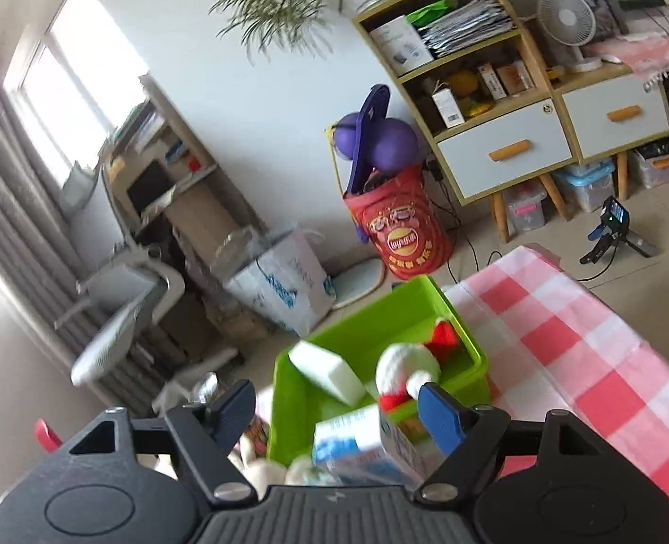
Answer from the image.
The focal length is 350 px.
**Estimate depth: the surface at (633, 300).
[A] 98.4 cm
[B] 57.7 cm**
[B] 57.7 cm

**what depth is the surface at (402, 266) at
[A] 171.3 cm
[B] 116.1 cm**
[B] 116.1 cm

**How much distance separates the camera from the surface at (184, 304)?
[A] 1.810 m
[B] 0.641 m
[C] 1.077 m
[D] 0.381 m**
[A] 1.810 m

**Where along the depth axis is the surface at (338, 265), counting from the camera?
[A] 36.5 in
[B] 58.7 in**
[B] 58.7 in

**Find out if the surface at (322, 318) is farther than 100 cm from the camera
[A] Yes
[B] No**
[A] Yes

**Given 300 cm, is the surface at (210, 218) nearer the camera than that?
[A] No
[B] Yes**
[B] Yes

